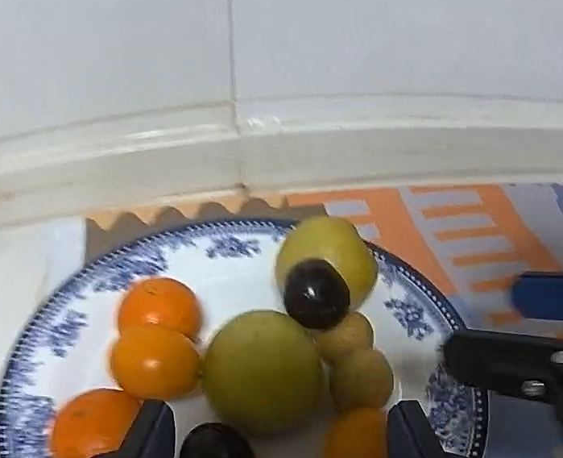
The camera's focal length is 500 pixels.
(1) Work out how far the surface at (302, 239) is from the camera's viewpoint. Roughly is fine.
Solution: about 23 cm
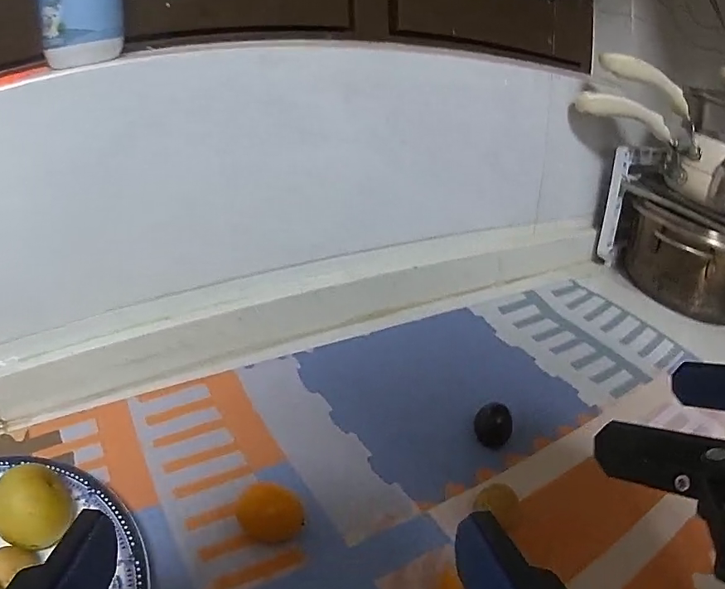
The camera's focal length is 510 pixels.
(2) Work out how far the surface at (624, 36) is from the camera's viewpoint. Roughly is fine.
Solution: about 57 cm
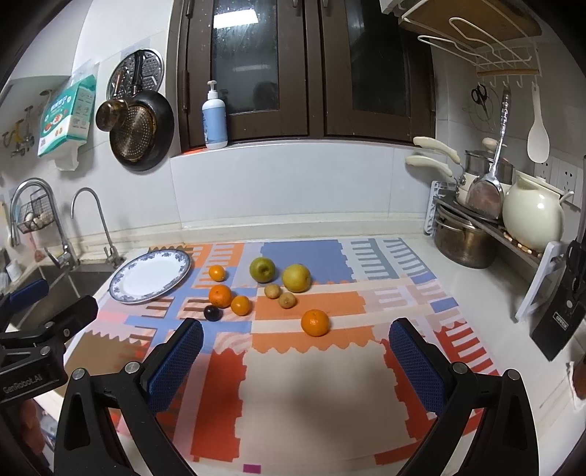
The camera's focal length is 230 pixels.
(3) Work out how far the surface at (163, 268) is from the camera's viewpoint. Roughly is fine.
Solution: about 46 cm
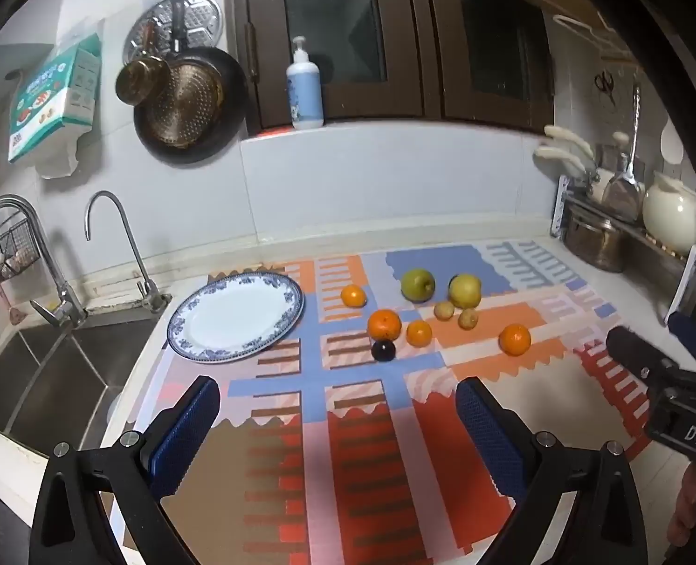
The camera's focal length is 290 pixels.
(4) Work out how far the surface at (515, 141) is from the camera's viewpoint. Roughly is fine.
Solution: about 49 cm
